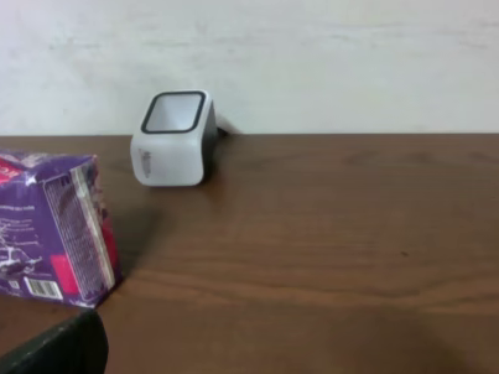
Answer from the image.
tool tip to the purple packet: 27.0 cm.
